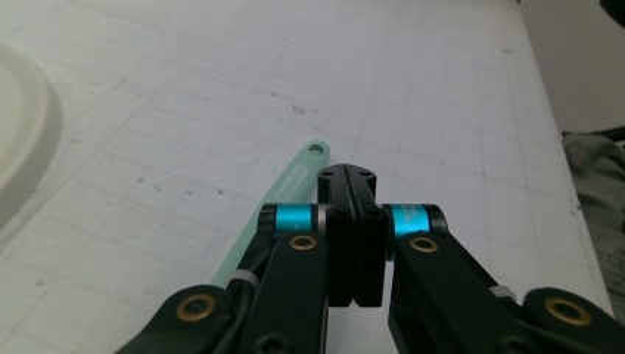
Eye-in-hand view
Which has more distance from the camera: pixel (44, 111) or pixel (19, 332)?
pixel (44, 111)
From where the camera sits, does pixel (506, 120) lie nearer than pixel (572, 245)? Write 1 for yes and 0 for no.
0
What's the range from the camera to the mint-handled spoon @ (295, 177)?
approximately 0.154 m
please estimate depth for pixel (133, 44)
approximately 0.227 m
